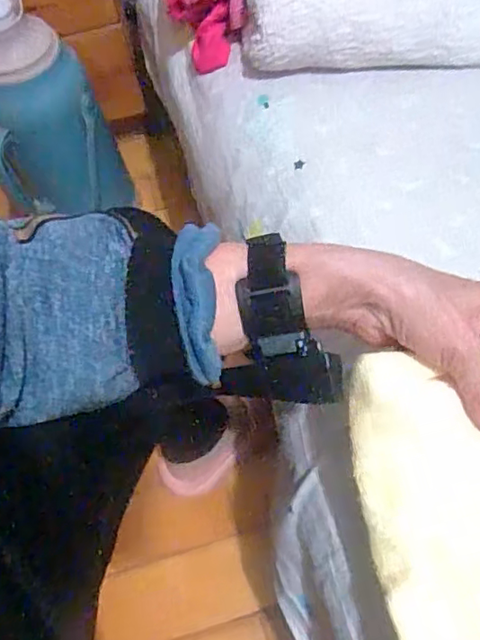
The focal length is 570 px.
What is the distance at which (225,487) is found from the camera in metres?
0.75

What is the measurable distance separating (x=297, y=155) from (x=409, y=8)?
0.571ft

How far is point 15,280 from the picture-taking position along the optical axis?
0.30 metres

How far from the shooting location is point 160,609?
2.349ft

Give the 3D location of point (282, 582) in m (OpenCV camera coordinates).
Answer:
(0.037, 0.224, 0.505)

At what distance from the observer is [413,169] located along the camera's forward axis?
0.48 m

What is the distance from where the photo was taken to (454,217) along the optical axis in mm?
459

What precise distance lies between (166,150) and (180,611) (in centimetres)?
74.3

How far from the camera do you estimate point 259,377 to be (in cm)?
34.7

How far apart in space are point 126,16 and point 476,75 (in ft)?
1.74

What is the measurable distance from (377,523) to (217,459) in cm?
43.5

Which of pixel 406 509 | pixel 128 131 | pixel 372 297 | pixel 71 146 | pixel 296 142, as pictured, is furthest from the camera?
pixel 128 131

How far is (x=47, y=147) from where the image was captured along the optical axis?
77.5 centimetres

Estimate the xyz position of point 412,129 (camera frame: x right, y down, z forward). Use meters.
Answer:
(0.155, -0.171, 0.500)

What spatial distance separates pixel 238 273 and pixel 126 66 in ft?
2.37

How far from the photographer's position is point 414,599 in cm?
32.9

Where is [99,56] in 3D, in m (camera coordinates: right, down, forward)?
(-0.218, -0.410, 0.879)

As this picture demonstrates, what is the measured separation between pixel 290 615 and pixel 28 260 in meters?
0.39

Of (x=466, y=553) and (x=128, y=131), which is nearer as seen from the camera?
(x=466, y=553)

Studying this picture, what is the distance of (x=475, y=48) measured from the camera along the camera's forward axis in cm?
53.3

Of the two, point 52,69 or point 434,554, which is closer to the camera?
point 434,554

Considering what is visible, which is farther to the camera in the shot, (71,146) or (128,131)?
(128,131)

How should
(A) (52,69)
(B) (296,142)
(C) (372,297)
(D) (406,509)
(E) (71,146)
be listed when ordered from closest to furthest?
(C) (372,297), (D) (406,509), (B) (296,142), (A) (52,69), (E) (71,146)
